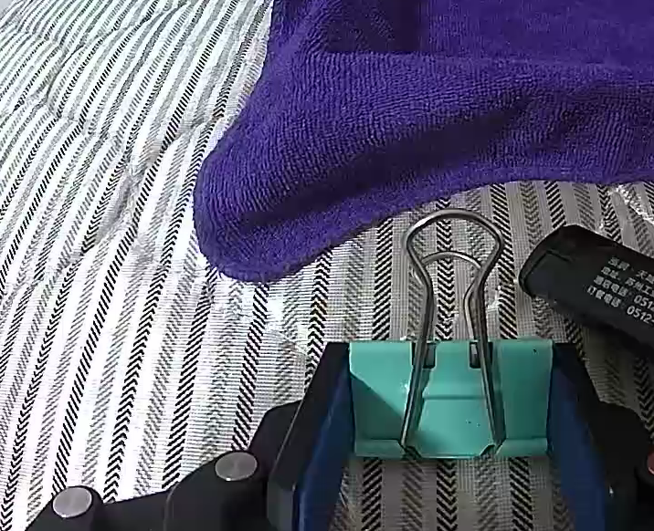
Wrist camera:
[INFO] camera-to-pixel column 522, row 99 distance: 12.7 centimetres
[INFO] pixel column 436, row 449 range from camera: 11.2 centimetres
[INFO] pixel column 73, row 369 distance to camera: 14.2 centimetres
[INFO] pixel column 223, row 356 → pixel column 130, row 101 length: 12.3 centimetres
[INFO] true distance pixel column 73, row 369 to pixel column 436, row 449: 9.8 centimetres
